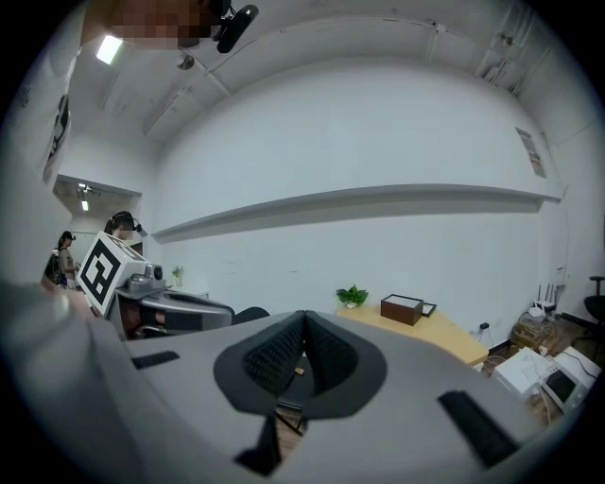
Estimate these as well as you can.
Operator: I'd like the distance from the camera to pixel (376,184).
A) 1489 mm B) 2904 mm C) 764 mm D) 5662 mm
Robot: C) 764 mm
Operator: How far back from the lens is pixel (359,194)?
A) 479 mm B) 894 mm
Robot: B) 894 mm
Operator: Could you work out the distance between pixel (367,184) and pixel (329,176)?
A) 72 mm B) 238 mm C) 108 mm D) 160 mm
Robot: B) 238 mm
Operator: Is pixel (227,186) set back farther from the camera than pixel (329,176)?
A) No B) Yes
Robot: B) Yes
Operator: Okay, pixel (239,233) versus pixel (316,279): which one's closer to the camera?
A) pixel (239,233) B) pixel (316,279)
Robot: B) pixel (316,279)
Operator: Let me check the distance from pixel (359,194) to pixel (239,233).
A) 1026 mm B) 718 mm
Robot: A) 1026 mm
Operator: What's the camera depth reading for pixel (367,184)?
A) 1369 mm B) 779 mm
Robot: B) 779 mm
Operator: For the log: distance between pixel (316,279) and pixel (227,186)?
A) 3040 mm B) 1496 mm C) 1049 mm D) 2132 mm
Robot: C) 1049 mm
